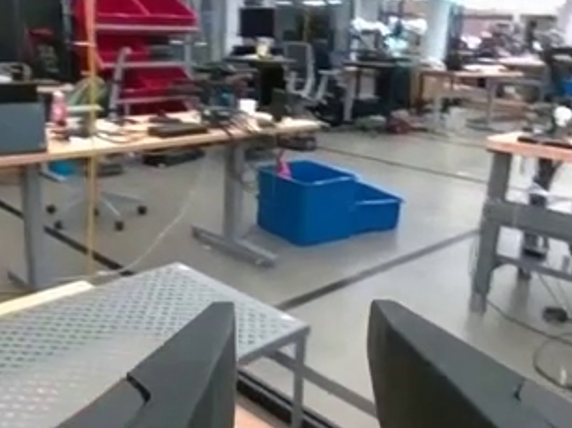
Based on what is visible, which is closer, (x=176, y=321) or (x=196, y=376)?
(x=196, y=376)

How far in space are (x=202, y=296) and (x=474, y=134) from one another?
5.504 meters

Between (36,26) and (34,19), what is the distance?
0.060 m

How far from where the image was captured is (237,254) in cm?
329.9

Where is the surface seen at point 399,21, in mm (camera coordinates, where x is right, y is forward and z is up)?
(1017, 5584, 1751)

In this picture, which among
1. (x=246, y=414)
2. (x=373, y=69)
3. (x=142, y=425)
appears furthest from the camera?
(x=373, y=69)

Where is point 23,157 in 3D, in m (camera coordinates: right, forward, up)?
(-1.006, 2.233, 0.218)

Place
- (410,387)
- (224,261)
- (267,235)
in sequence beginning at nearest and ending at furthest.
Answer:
(410,387) → (224,261) → (267,235)

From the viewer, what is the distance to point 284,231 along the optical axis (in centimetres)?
353.0

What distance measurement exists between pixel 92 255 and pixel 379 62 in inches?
135.94

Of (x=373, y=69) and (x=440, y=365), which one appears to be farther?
(x=373, y=69)

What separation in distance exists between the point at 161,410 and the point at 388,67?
579.1 cm

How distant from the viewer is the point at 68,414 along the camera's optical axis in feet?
1.473

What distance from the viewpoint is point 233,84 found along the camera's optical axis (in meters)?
3.417

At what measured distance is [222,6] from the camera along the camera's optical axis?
209.90 inches

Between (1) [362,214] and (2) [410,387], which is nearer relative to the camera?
(2) [410,387]

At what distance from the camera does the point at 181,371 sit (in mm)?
74

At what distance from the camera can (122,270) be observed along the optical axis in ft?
9.993

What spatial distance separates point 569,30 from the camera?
5.246 metres

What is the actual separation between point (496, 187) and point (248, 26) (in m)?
3.181

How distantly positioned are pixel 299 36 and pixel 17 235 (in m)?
3.169

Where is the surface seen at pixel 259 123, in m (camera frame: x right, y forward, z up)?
(-0.140, 3.089, 0.461)

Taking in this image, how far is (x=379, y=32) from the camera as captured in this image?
18.364 feet
